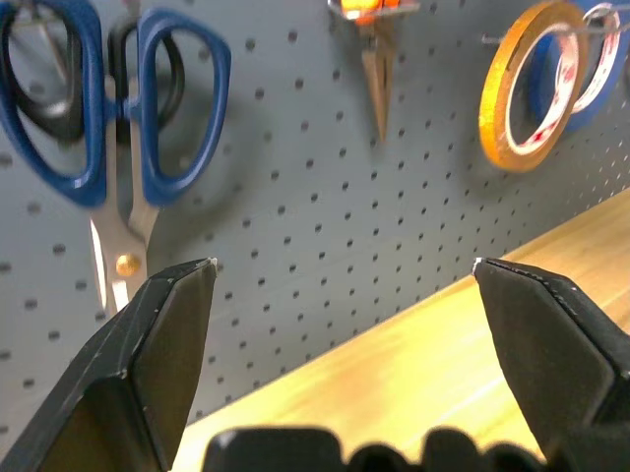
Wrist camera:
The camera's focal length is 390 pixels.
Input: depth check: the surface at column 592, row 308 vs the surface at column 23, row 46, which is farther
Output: surface at column 23, row 46
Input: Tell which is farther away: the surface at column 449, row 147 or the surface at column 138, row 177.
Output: surface at column 449, row 147
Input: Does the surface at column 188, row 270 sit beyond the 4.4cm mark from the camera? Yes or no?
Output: yes
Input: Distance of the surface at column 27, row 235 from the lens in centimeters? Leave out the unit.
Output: 18.3
